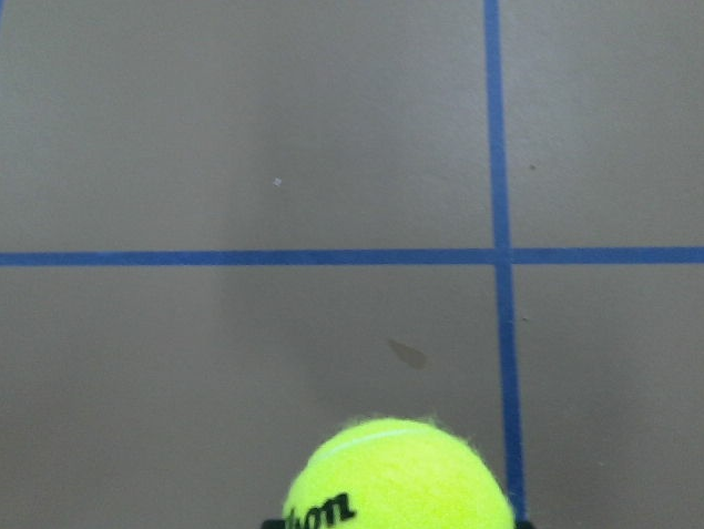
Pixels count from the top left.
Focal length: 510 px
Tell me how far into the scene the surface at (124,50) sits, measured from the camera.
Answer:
39.7 centimeters, roughly.
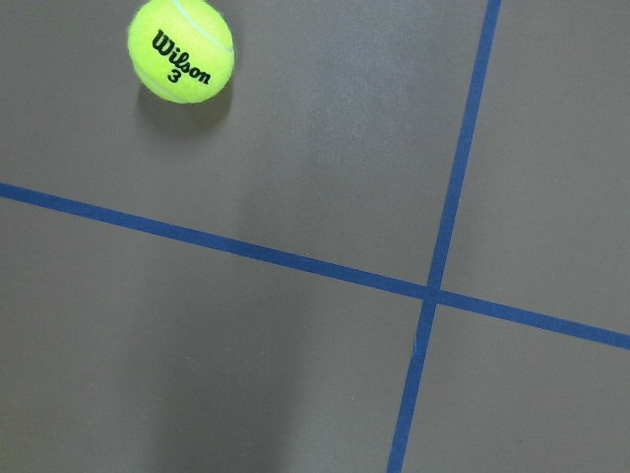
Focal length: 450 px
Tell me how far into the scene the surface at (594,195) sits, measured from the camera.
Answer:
33.6 centimeters, roughly.
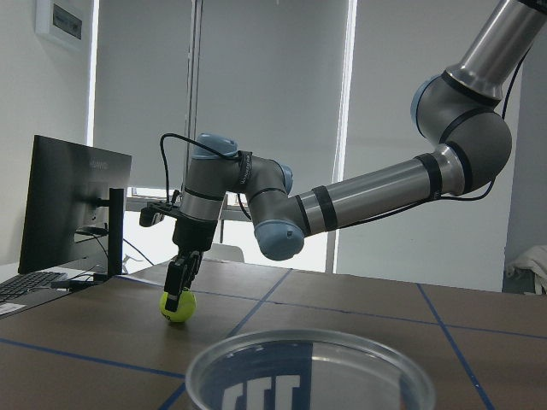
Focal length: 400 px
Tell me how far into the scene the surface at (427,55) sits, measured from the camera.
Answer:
240.7 centimeters, roughly.
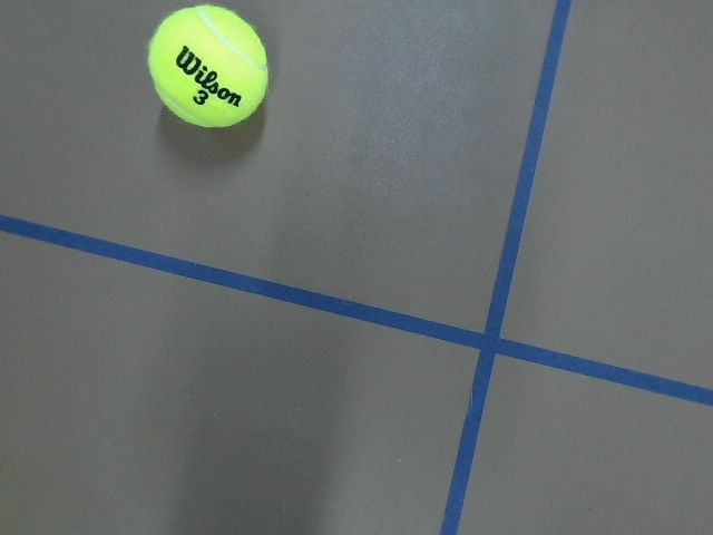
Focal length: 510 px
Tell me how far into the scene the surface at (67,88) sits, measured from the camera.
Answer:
34.3 centimeters, roughly.
